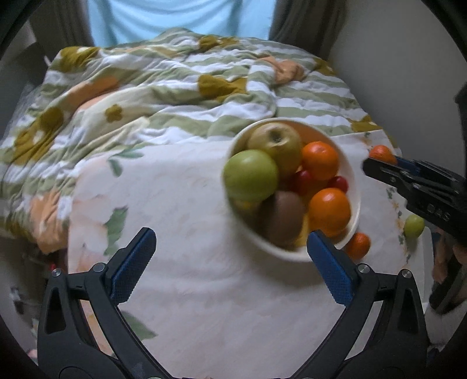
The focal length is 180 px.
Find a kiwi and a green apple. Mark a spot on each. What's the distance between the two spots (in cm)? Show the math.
Kiwi: at (284, 220), depth ≈ 17.4 cm
Green apple: at (250, 175), depth ≈ 16.3 cm
Difference across the image ≈ 5.8 cm
Depth difference = 17.4 - 16.3 = 1.1 cm
Distance = sqrt(difference across the image^2 + depth difference^2) = sqrt(5.8^2 + 1.1^2) = 5.9 cm
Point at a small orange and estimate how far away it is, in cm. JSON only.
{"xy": [357, 245], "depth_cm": 18.6}
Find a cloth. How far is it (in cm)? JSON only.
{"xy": [175, 204], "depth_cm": 21.6}
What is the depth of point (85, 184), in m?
0.21
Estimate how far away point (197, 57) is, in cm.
71.8
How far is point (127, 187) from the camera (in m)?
0.22
